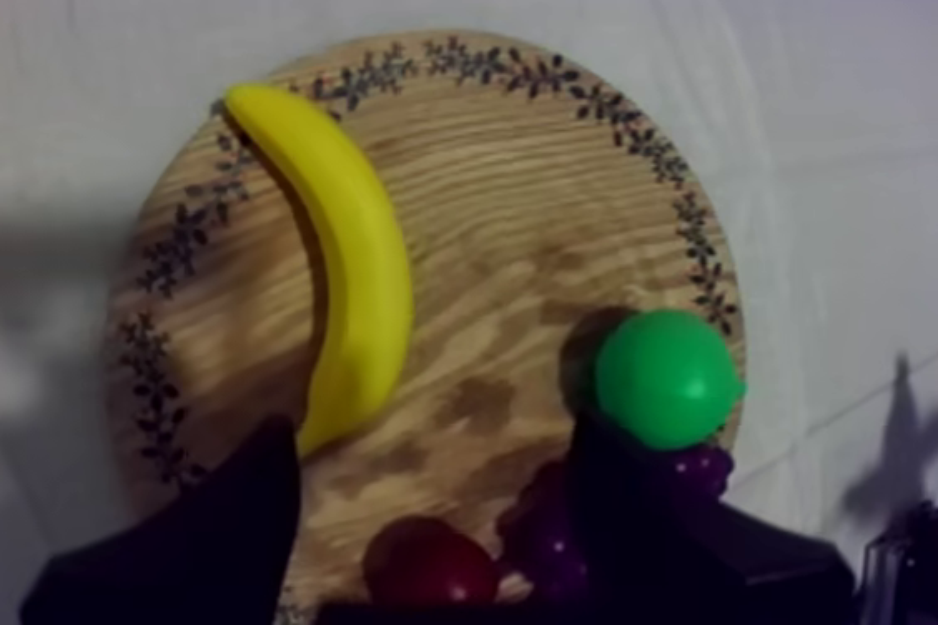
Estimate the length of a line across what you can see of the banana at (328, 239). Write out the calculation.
Real size ≈ 13.5 cm
Endpoints: (298, 97), (367, 423)
Size in pixels = √((367 - 298)² + (423 - 97)²) = 333 px
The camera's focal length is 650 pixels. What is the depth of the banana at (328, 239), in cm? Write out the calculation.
Distance = focal length · real size / size in pixels = 650 · 13.5 / 333 = 26.4 cm
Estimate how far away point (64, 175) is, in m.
0.247
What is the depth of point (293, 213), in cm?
27.1
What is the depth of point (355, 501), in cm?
28.5
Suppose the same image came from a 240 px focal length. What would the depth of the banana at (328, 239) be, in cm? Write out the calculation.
Distance = focal length · real size / size in pixels = 240 · 13.5 / 333 = 9.7 cm
